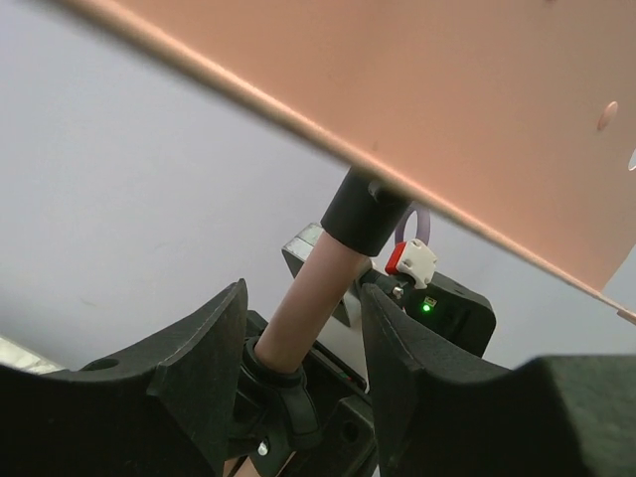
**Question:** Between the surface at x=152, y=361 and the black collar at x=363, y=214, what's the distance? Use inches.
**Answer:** 3.6 in

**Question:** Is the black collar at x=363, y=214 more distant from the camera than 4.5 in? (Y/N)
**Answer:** Y

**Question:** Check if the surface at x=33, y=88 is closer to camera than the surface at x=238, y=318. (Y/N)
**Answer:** N

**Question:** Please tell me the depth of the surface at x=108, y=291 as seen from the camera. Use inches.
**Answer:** 20.6 in

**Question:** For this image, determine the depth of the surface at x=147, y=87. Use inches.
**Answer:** 18.1 in

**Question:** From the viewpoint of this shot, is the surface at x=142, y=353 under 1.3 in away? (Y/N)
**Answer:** N

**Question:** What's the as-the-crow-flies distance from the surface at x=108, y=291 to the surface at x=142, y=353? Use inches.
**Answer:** 20.1 in

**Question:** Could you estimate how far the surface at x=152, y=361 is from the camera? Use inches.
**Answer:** 3.0 in

